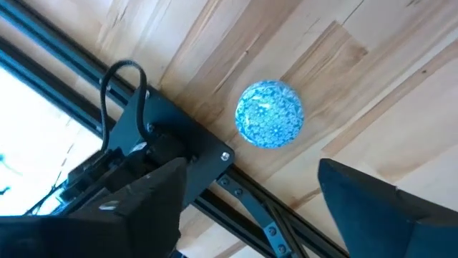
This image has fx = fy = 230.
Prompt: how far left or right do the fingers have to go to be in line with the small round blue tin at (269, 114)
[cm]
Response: right 2.5

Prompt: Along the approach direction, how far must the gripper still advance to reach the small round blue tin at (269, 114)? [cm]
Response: 10.7

